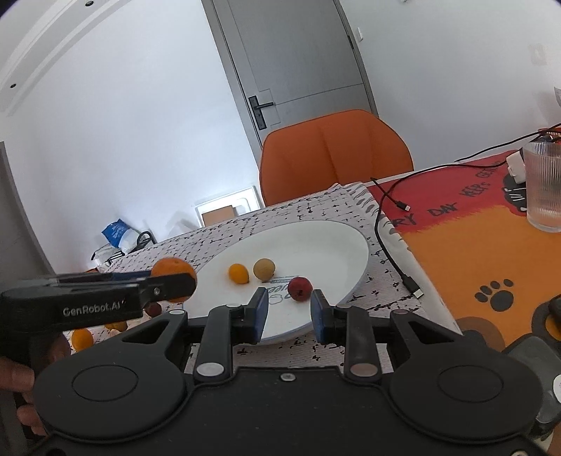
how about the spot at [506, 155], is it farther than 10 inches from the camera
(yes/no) Yes.
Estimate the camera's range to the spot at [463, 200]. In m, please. 0.349
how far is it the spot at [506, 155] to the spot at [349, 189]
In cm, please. 41.7
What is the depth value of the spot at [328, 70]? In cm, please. 147.5
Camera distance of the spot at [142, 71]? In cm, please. 141.3
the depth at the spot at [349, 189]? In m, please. 0.524
